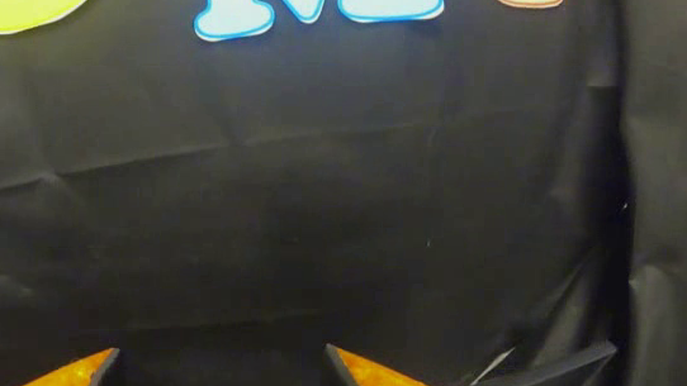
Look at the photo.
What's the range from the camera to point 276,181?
Its depth is about 24.8 inches.
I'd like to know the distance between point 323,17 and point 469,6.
Around 9.2 inches.
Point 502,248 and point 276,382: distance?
Approximately 23.0 inches.
